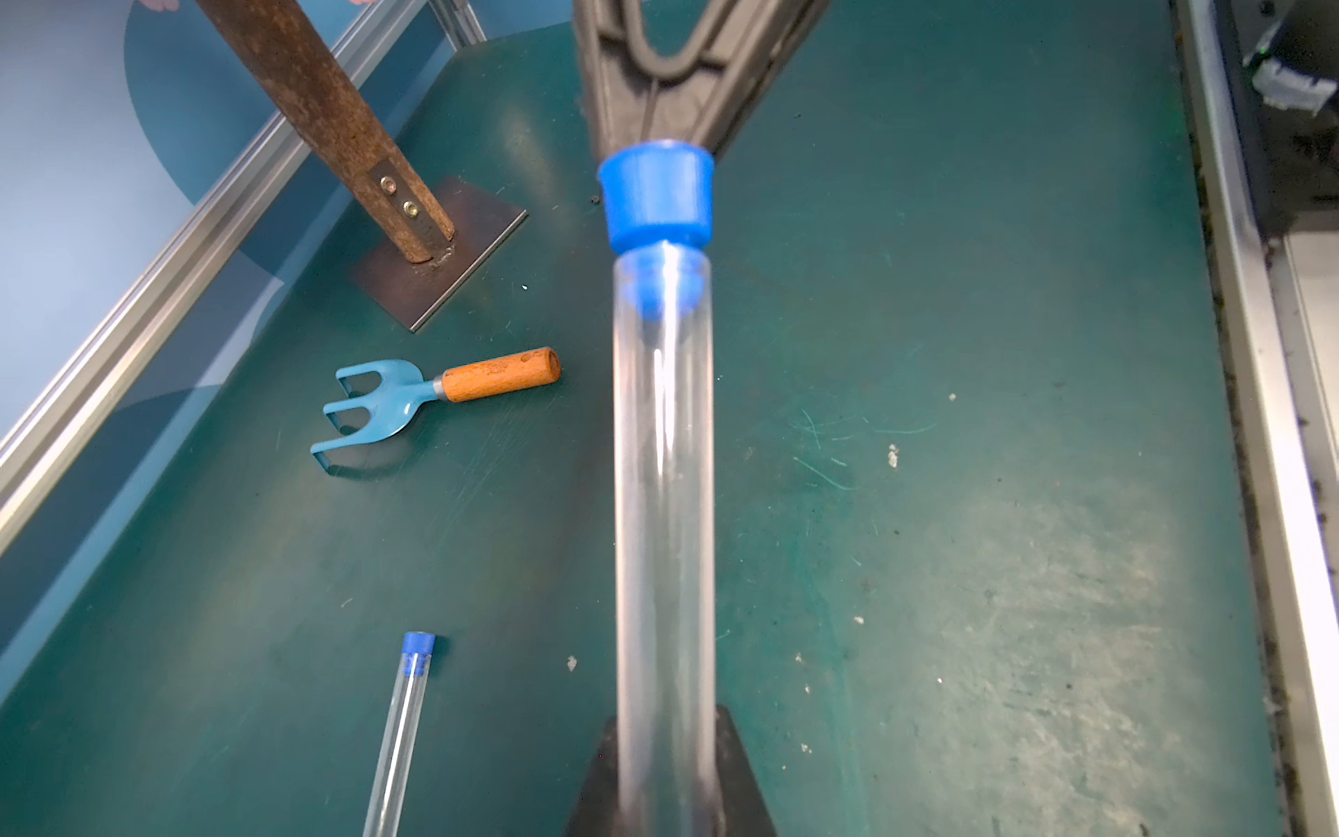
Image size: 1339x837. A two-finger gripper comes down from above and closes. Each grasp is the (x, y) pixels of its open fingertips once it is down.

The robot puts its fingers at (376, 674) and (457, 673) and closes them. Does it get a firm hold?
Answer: No

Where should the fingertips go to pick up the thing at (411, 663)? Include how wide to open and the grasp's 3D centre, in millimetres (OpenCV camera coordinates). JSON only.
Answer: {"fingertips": [[388, 629], [459, 669]], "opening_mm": 55, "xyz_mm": [-130, 100, 255]}

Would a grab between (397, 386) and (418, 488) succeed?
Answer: No

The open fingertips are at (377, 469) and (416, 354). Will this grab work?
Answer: Yes

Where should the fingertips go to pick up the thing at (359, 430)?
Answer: [[386, 458], [426, 362]]

